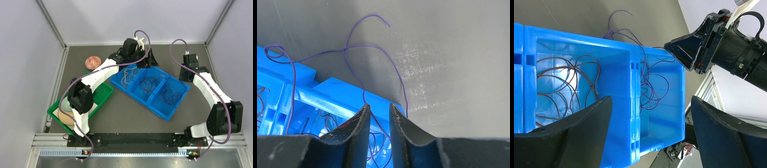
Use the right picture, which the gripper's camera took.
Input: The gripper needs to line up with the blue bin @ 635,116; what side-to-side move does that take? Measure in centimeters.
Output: 2.5 cm to the left
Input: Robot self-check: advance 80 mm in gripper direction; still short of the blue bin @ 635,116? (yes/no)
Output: No
